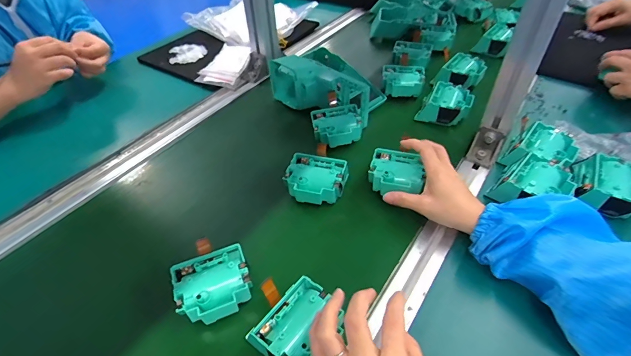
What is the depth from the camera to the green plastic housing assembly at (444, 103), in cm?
58.9
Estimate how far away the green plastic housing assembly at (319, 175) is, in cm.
46.9
